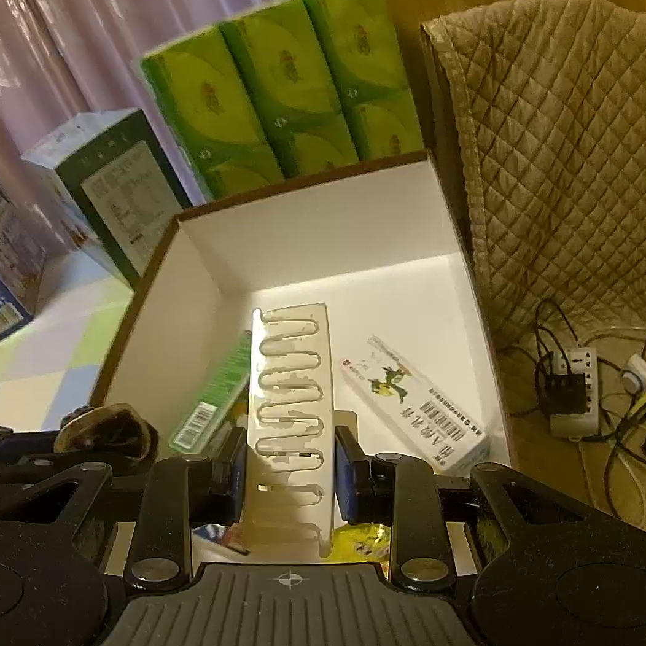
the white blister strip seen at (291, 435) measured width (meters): 0.024
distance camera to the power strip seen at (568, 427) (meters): 0.558
